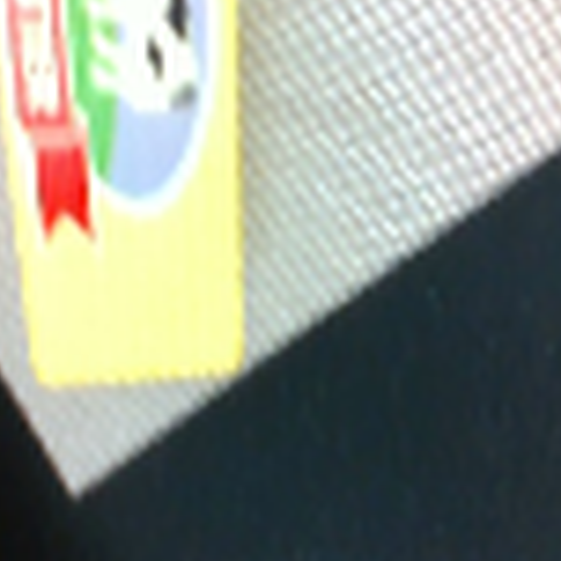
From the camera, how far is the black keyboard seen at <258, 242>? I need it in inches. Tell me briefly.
This photo doesn't show any black keyboard.
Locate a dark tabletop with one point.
<498, 513>
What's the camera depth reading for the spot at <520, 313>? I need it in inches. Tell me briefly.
Looks like 6.2 inches.
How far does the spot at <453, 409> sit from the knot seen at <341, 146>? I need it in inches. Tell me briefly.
I don't see any knot in this image.
